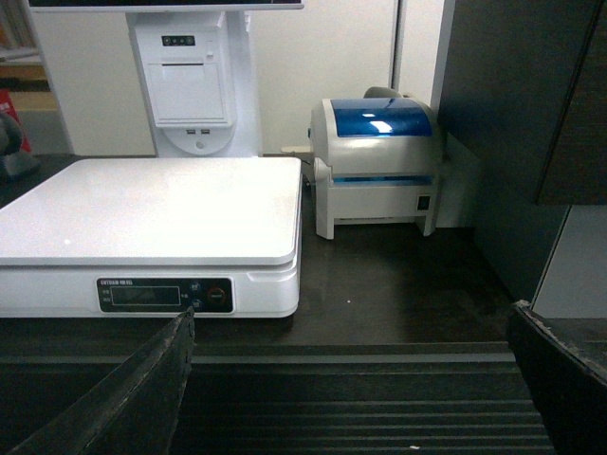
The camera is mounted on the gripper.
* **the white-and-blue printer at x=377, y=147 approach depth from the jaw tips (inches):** 16.0
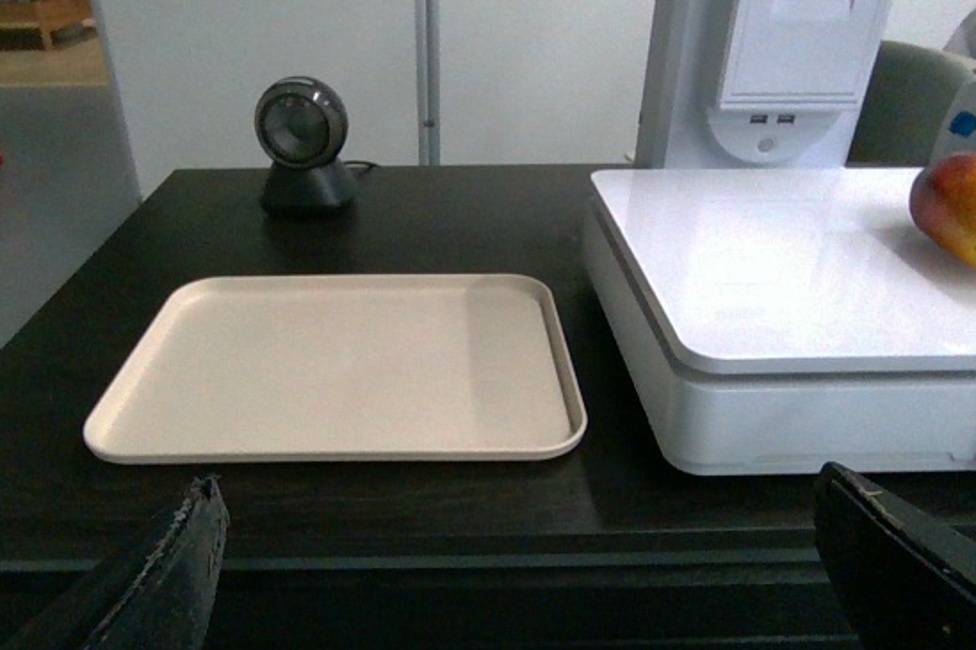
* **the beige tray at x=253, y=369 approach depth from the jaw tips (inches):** 13.3
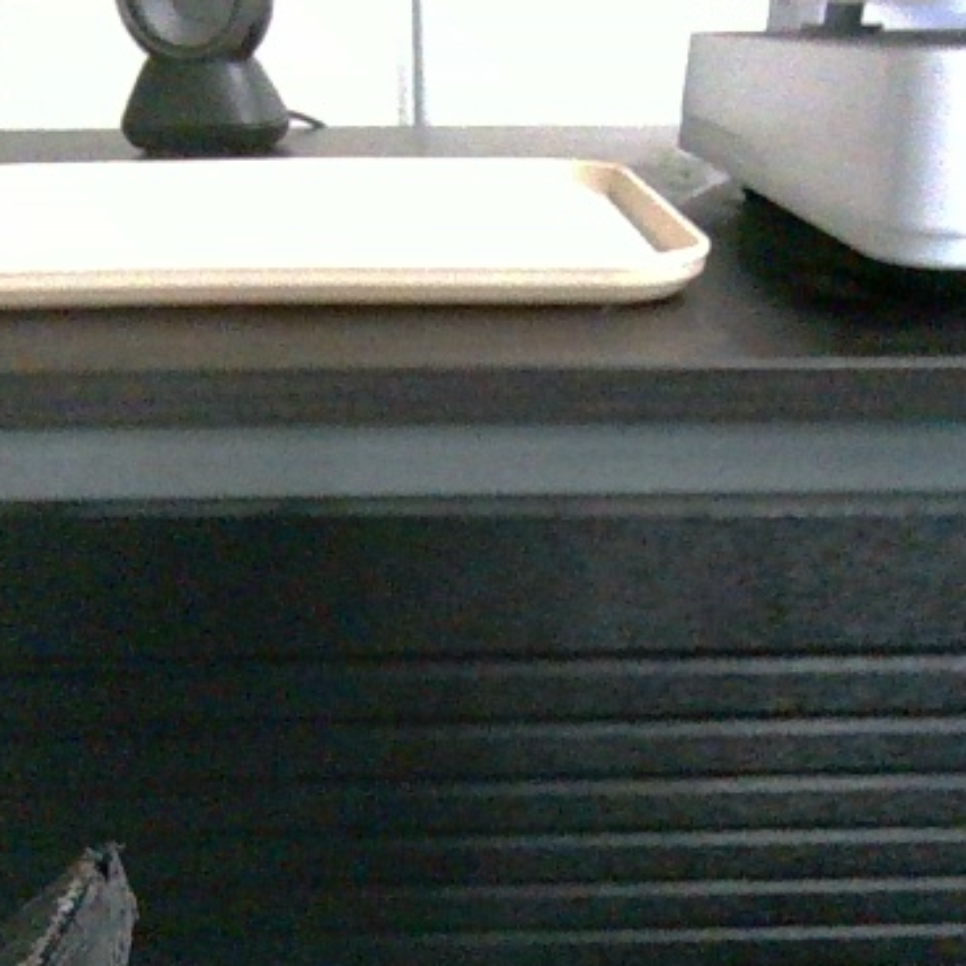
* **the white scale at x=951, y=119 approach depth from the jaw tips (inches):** 8.7
